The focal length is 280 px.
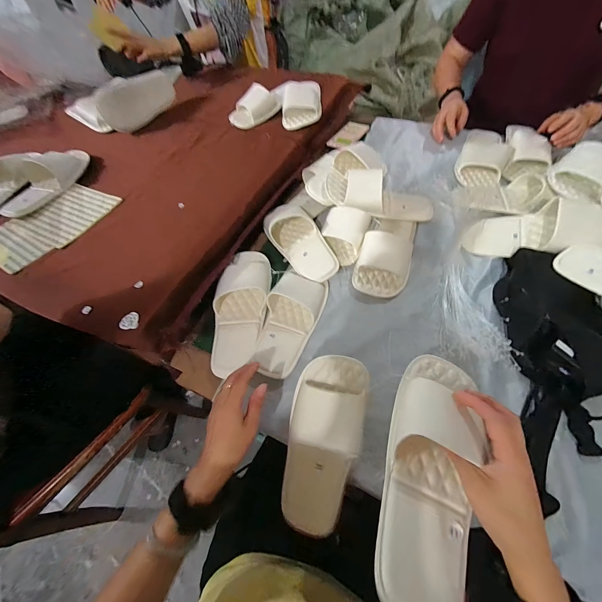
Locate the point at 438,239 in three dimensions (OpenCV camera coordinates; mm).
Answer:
(301, -135, 614)

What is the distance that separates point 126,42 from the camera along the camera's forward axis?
2.535ft

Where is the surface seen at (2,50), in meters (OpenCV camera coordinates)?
(-0.879, -0.736, 0.827)

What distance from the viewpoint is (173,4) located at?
112.7 cm

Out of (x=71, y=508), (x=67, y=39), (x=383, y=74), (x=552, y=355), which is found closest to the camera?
(x=552, y=355)

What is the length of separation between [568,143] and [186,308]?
971 mm

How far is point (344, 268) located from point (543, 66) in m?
0.859

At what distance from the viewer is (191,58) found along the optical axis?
0.909 meters

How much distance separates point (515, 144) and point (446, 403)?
760 millimetres

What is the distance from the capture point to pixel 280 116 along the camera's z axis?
738mm

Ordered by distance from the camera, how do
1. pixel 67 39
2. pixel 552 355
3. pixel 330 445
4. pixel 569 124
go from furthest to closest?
pixel 67 39 > pixel 569 124 > pixel 552 355 > pixel 330 445

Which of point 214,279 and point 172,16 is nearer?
point 214,279

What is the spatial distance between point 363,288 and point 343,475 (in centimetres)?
31.6

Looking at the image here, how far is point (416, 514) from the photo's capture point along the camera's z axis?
27.2 cm

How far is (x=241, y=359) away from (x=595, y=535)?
0.516m

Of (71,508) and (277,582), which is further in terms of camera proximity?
(71,508)

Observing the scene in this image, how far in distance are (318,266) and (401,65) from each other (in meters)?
1.537

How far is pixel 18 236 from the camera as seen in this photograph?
0.546 meters

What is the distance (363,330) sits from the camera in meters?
0.514

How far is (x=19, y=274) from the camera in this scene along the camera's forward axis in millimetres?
514

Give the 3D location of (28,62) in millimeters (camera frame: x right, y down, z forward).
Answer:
(-837, -731, 863)

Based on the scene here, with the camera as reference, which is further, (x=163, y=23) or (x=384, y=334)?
(x=163, y=23)

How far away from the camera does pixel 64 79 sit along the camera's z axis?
92.4 centimetres
